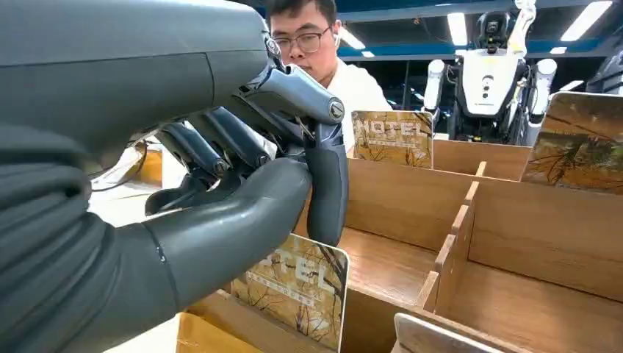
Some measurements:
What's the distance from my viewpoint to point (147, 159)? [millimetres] Depth: 610 millimetres.
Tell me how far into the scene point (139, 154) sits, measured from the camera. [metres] Around 0.607 metres.
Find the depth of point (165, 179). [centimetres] About 55.9 centimetres.
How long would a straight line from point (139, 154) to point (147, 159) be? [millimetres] Estimated: 16 millimetres.
